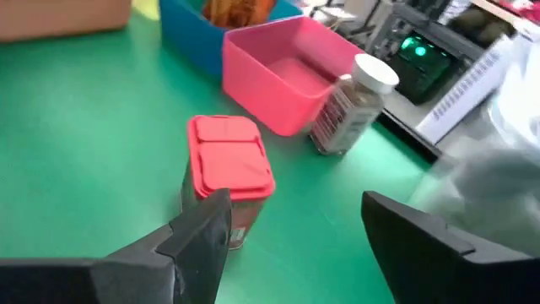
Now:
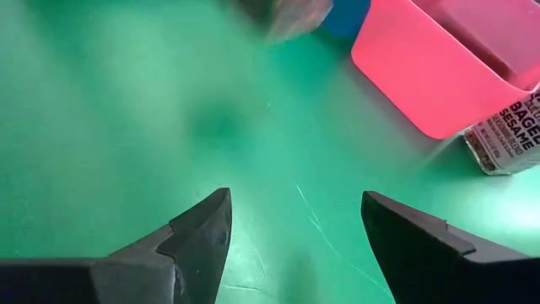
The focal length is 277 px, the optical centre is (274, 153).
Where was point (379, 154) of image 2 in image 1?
hidden
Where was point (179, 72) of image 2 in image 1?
[84, 113]
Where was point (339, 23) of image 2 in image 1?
[211, 66]
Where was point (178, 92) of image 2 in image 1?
[84, 127]
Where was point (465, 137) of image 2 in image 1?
[309, 132]
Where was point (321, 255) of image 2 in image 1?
hidden
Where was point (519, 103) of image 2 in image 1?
[325, 105]
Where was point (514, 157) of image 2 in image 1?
[331, 140]
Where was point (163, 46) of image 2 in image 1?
[71, 97]
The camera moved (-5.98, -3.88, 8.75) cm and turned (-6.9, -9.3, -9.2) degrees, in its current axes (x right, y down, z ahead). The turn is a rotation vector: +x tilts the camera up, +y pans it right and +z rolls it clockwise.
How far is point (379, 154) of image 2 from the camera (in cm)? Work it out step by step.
In image 1: hidden, so can't triangulate
Estimated depth ~ 19.7 cm
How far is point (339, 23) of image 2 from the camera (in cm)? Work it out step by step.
In image 1: (211, 66)
Lens distortion: small
With the camera's turn undone = (211, 66) rotated by (6.9, 9.3, 9.2) degrees = (273, 24)
Shift in x = 273 - 339 = -66 px
Pixels from centre = 273 - 274 = -1 px
Depth = (focal length * move right - pixels from centre * move ahead) / shift = (277 * (-5.98) - (-1) * 8.75) / (-66) = (-1656.46 - (-8.75)) / (-66) = -1647.71 / (-66) = 25.0 cm
